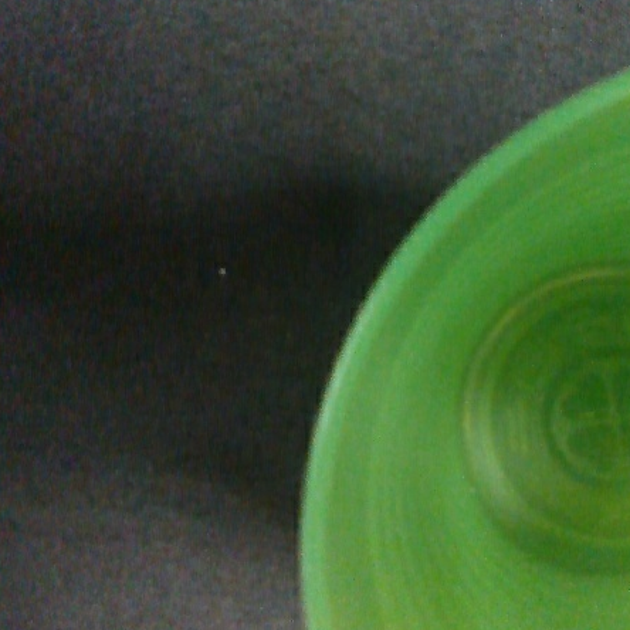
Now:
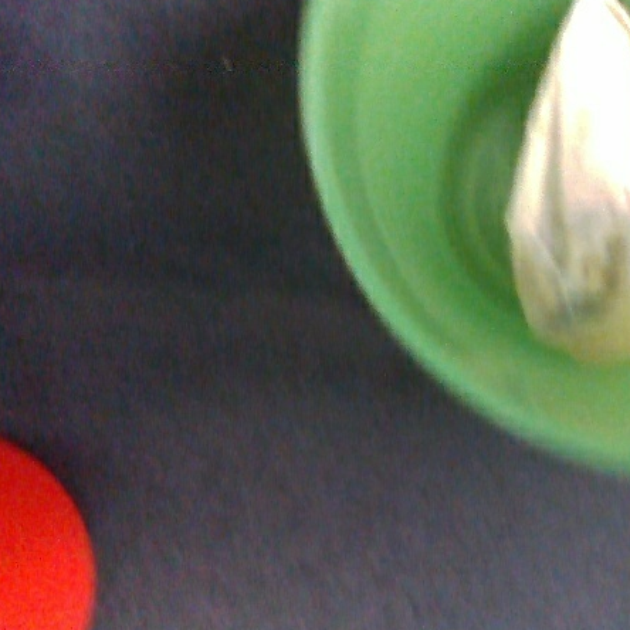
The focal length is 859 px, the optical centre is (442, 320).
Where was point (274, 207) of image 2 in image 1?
[274, 428]
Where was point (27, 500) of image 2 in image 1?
out of view
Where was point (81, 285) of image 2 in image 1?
[64, 512]
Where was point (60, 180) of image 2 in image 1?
[42, 399]
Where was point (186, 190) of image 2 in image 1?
[179, 409]
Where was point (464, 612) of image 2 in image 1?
out of view
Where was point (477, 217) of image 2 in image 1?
[495, 443]
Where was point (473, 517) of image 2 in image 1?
out of view
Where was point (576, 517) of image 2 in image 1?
out of view
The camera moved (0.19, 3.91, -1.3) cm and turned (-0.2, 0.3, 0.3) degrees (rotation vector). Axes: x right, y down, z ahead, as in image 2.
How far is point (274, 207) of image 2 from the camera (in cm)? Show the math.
Match in image 1: (274, 428)
Lens distortion: small
With the camera's turn undone = (274, 428) rotated by (0.2, -0.3, -0.3) degrees = (270, 426)
Shift in y = 426 - 207 = 219 px
Pixels from centre = 426 - 320 = 106 px
Depth = (focal length * move down - pixels from centre * move ahead) / shift = (859 * 3.91 - 106 * (-1.3)) / 219 = (3358.69 - (-137.8)) / 219 = 3496.49 / 219 = 16.0 cm
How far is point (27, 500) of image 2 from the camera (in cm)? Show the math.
Match in image 1: out of view, so can't triangulate
Depth ≈ 15.0 cm
